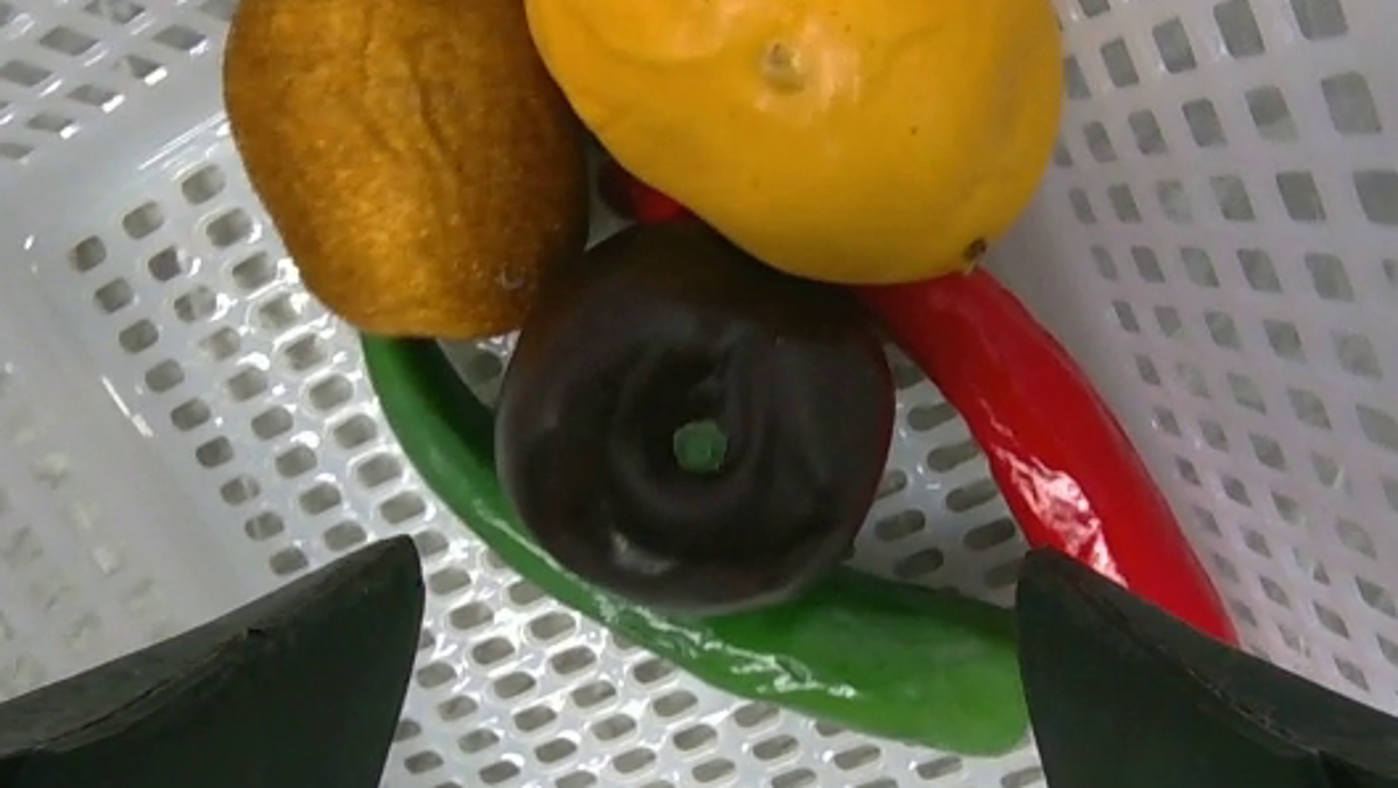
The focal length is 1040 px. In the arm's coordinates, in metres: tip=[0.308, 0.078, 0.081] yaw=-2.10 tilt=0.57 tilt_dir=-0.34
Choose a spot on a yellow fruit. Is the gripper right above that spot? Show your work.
Yellow fruit: at (788, 9)
Where the gripper would land: (716, 555)
Error right in the picture ≈ 0.011 m
Error up in the picture ≈ 0.075 m
Picture right, in the arm's axes = (cos(yaw), sin(yaw)) = (cos(-2.10), sin(-2.10)) = (-0.505, -0.863)
Picture up, in the arm's axes = (-sin(yaw), cos(yaw)) = (0.863, -0.505)
Move = error right × picture right + error up × picture up = 0.011 × (-0.505, -0.863) + 0.075 × (0.863, -0.505) = (0.059, -0.047) m
New position = tip + move = (0.308, 0.078) + (0.059, -0.047) = (0.367, 0.031) m
Distance to move = √(0.059² + (-0.047)²) = 0.075 m
Lined up (within 0.02 m)? 0.075 ≥ 0.02, so no
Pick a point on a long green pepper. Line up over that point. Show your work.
Long green pepper: at (876, 657)
Where the gripper would land: (716, 555)
Error right in the picture ≈ 0.024 m
Error up in the picture ≈ -0.033 m
Picture right, in the arm's axes = (cos(yaw), sin(yaw)) = (cos(-2.10), sin(-2.10)) = (-0.505, -0.863)
Picture up, in the arm's axes = (-sin(yaw), cos(yaw)) = (0.863, -0.505)
Move = error right × picture right + error up × picture up = 0.024 × (-0.505, -0.863) + (-0.033) × (0.863, -0.505) = (-0.041, -0.004) m
New position = tip + move = (0.308, 0.078) + (-0.041, -0.004) = (0.267, 0.074) m
Distance to move = √((-0.041)² + (-0.004)²) = 0.041 m
Lined up already (within 0.02 m)? 0.041 ≥ 0.02, so no
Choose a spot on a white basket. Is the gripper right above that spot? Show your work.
White basket: at (1293, 241)
Where the gripper would land: (716, 555)
Error right in the picture ≈ 0.074 m
Error up in the picture ≈ 0.047 m
Picture right, in the arm's axes = (cos(yaw), sin(yaw)) = (cos(-2.10), sin(-2.10)) = (-0.505, -0.863)
Picture up, in the arm's axes = (-sin(yaw), cos(yaw)) = (0.863, -0.505)
Move = error right × picture right + error up × picture up = 0.074 × (-0.505, -0.863) + 0.047 × (0.863, -0.505) = (0.003, -0.088) m
New position = tip + move = (0.308, 0.078) + (0.003, -0.088) = (0.311, -0.010) m
Distance to move = √(0.003² + (-0.088)²) = 0.088 m
Lined up (within 0.02 m)? 0.088 ≥ 0.02, so no
